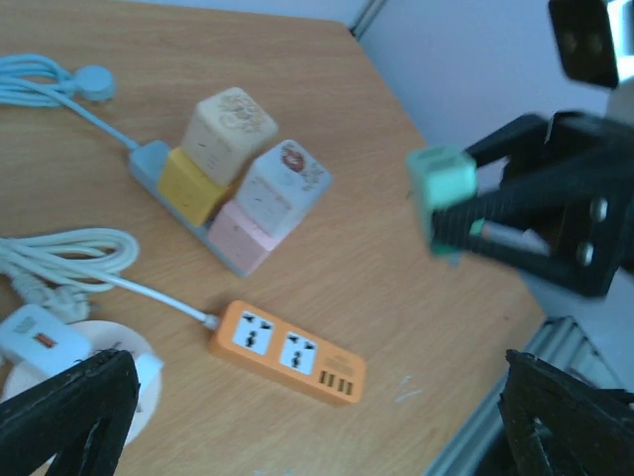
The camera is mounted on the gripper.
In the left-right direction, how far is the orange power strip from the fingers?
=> Approximately 4.7 cm left.
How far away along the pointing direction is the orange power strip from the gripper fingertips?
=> Around 21.1 cm to go.
